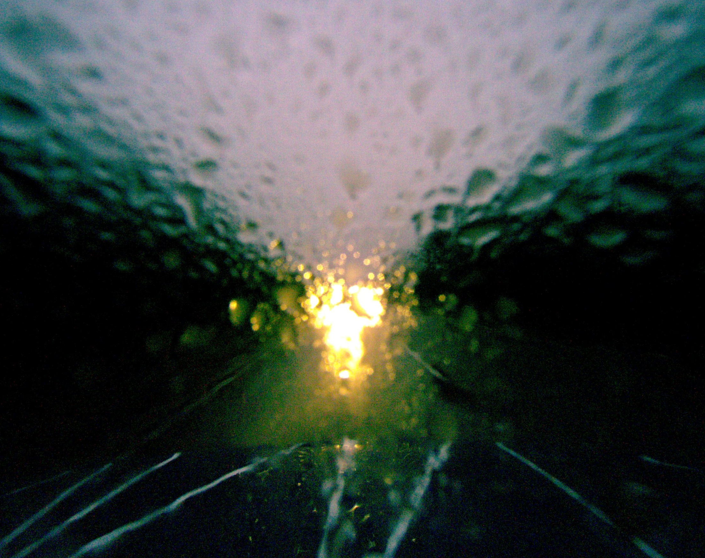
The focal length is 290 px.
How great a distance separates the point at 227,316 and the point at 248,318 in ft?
10.6

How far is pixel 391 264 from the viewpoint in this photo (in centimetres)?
6635

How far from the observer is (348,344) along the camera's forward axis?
28.4 feet

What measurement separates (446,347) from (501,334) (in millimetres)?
3373

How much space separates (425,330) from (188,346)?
10.5 m

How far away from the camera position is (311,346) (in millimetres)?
9175

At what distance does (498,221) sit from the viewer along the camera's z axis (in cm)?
2342

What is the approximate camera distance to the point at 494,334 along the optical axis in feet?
34.1

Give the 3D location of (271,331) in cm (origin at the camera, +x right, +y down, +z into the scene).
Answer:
(-381, 245, 1353)

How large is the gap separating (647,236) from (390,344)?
31.1 ft

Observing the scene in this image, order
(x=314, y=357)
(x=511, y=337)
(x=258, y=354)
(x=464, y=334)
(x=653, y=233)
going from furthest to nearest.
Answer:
1. (x=653, y=233)
2. (x=464, y=334)
3. (x=511, y=337)
4. (x=258, y=354)
5. (x=314, y=357)

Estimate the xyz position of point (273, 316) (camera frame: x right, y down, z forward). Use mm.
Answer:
(-8046, 3847, 29077)

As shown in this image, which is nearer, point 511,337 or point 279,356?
point 279,356

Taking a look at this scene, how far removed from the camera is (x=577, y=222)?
15.2 metres

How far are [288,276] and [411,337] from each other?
37.0 metres

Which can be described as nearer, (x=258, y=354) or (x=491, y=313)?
(x=258, y=354)

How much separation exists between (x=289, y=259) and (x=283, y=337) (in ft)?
133

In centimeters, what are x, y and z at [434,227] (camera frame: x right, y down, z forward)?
(967, -602, 3467)

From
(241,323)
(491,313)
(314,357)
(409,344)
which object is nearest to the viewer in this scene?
(314,357)

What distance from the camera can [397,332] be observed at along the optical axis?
465 inches

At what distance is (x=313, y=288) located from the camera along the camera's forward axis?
53.0 metres

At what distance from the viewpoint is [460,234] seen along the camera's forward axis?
29.9 meters

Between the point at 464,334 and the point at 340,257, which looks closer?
the point at 340,257
